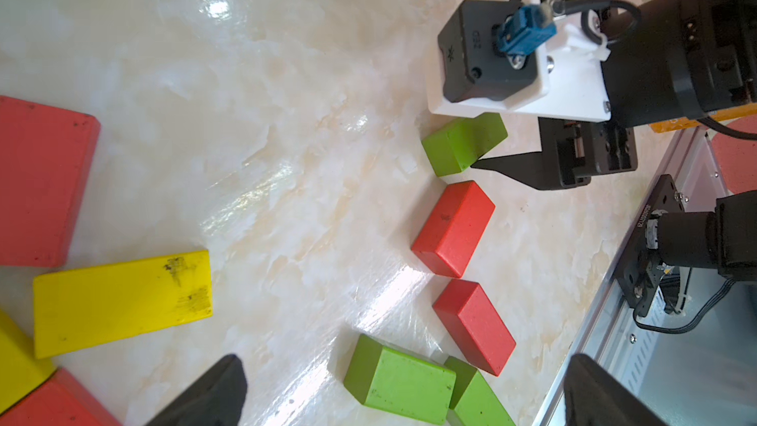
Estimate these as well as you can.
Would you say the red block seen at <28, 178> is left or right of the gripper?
It's left for the red block seen at <28, 178>.
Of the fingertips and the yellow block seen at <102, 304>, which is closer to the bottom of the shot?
The fingertips are closer to the bottom edge than the yellow block seen at <102, 304>.
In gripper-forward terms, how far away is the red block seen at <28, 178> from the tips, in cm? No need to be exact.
6 cm forward.
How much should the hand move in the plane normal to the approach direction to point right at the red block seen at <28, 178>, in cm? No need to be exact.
You'd move 15 cm to the left and 3 cm up.
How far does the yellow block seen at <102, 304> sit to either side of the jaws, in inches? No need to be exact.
5 in to the left, more or less.
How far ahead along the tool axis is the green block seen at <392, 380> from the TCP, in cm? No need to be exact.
6 cm or so.
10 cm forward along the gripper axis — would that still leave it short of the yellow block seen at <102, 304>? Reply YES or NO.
NO
